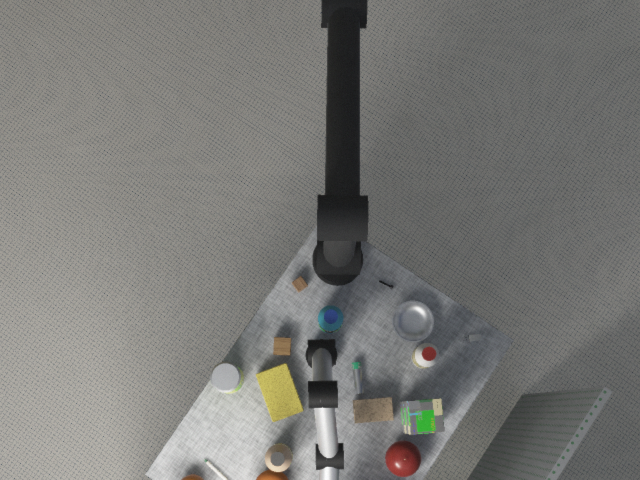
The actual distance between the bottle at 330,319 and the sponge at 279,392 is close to 0.21 meters.
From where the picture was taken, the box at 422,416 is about 2.38 meters away.
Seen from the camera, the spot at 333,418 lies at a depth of 2.34 meters.
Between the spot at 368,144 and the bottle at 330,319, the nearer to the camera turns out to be the bottle at 330,319.
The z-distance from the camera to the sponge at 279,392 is 2.57 meters.
